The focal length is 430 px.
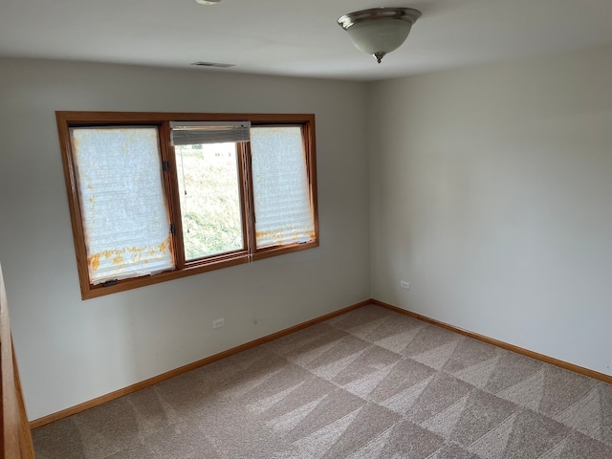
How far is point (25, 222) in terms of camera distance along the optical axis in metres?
2.81

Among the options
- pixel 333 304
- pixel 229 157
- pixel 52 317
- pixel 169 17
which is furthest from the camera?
pixel 333 304

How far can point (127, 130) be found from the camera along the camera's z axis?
316 cm

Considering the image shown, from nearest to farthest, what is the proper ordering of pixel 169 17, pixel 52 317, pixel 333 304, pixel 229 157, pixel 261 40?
pixel 169 17 → pixel 261 40 → pixel 52 317 → pixel 229 157 → pixel 333 304

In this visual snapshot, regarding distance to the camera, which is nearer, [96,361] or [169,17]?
[169,17]

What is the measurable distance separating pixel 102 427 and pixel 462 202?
11.1 ft

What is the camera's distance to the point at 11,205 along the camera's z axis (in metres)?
2.75

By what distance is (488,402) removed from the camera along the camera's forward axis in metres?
3.03

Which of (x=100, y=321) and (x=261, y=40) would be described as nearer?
(x=261, y=40)

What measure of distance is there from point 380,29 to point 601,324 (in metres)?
2.76

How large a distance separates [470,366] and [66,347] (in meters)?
3.09

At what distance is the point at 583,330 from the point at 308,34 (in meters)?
2.97

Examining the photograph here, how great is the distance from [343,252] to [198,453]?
2.52 metres

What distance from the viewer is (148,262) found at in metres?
3.38

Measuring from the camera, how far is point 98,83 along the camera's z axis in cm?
297

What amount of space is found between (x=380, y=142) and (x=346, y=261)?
1.32 m

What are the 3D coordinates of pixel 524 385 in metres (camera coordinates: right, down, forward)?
(1.63, 1.16, 3.21)

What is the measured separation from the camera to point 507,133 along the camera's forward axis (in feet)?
11.6

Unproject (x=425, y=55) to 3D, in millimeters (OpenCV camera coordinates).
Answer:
(838, -1222, 3029)

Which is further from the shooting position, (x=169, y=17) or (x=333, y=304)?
(x=333, y=304)

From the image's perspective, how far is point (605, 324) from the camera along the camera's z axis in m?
3.18

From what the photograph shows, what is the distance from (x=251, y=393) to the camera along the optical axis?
3285 mm

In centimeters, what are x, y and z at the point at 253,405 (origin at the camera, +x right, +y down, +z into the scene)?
(-38, 128, 313)
